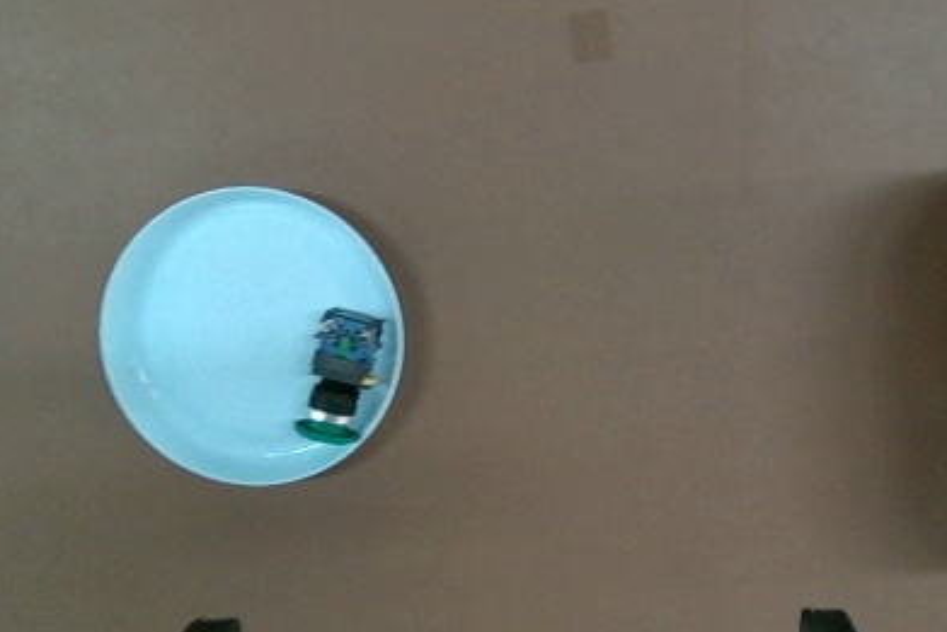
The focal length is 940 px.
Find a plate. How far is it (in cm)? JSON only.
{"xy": [221, 289], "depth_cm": 58.2}
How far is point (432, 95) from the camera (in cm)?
57.3
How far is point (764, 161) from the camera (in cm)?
57.7
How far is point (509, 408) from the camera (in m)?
0.594
